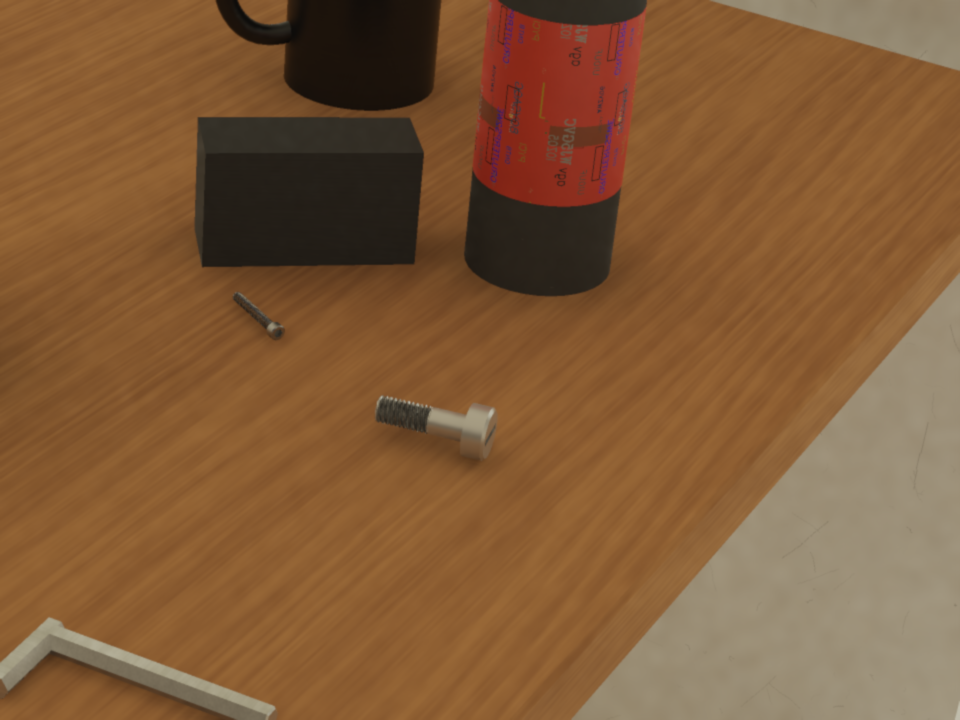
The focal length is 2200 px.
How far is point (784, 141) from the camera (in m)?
1.025
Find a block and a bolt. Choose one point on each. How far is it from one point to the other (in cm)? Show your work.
Block: pixel (307, 191), depth ≈ 86.0 cm
Bolt: pixel (260, 317), depth ≈ 82.9 cm
Gap in the image plane ≈ 5.2 cm
Depth gap = 86.0 - 82.9 = 3.1 cm
Distance = √(gap in the image plane² + depth gap²) = √(5.2² + 3.1²) = 6.1 cm
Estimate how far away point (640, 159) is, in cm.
99.3
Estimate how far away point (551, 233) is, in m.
0.859
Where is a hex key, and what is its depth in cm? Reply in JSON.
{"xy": [127, 672], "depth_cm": 64.1}
